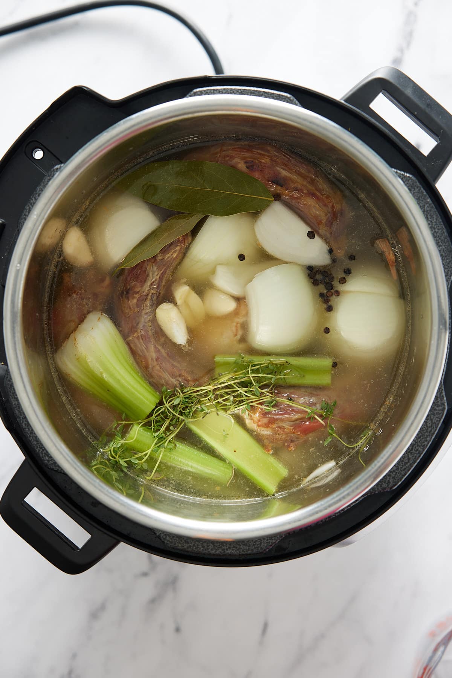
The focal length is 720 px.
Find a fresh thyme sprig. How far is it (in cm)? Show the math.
Pixel: (203, 402)
Opposite edges: (97, 449), (335, 402)
Apparent span = √((335 - 97)² + (449 - 402)²) = 243 px
Actual span ≈ 12.7 cm
Distance from the camera = focal length × actual span / apparent span = 720 × 12.7 / 243 = 37.6 cm
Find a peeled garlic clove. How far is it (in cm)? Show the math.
Pixel: (189, 304)
Opposite edges: (177, 283), (199, 324)
Apparent span = √((199 - 177)² + (324 - 283)²) = 47 px
Actual span ≈ 2.5 cm
Distance from the camera = focal length × actual span / apparent span = 720 × 2.5 / 47 = 38.3 cm
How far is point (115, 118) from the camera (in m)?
0.332
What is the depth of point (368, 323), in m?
0.383
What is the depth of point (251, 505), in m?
0.381
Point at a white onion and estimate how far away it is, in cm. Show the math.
Pixel: (280, 309)
Opposite edges: (278, 352), (284, 264)
Apparent span = √((284 - 278)² + (352 - 264)²) = 88 px
Actual span ≈ 4.7 cm
Distance from the camera = focal length × actual span / apparent span = 720 × 4.7 / 88 = 38.5 cm
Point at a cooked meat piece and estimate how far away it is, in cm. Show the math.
Pixel: (286, 182)
Opposite edges: (215, 144), (344, 224)
Apparent span = √((344 - 215)² + (224 - 144)²) = 152 px
Actual span ≈ 8.0 cm
Distance from the camera = focal length × actual span / apparent span = 720 × 8.0 / 152 = 37.9 cm
